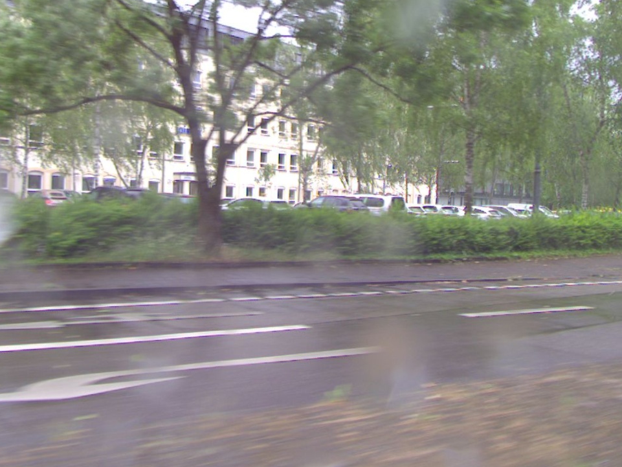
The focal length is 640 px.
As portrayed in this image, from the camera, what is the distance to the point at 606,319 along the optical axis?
29.9ft

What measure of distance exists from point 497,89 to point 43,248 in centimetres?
1626

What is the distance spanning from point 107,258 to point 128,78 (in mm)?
3636

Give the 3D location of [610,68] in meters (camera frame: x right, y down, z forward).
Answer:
(12.98, -6.97, 29.09)

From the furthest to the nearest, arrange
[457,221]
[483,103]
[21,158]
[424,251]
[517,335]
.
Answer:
[21,158] → [483,103] → [457,221] → [424,251] → [517,335]

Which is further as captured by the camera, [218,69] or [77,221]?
[218,69]

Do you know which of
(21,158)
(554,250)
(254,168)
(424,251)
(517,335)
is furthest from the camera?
(254,168)

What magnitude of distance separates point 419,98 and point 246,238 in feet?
18.0

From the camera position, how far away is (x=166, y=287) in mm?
11893

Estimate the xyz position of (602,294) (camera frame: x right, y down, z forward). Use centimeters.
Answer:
(514, 103, 1193)

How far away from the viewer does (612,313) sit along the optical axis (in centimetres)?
966

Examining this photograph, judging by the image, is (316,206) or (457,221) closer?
(316,206)

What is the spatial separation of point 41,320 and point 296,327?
657cm

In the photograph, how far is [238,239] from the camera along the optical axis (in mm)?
15856

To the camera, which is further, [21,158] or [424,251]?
[21,158]

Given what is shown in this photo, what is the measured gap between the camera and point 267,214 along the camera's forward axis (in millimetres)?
16622

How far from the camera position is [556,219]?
80.4 feet

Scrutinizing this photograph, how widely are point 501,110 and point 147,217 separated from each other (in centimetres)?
1664

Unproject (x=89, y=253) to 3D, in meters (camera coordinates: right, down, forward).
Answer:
(-4.67, 0.41, 13.07)

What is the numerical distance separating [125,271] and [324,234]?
6.64m

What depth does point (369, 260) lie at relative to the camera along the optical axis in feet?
55.4

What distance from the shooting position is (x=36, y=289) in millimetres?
10612

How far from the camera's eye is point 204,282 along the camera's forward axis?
12341mm
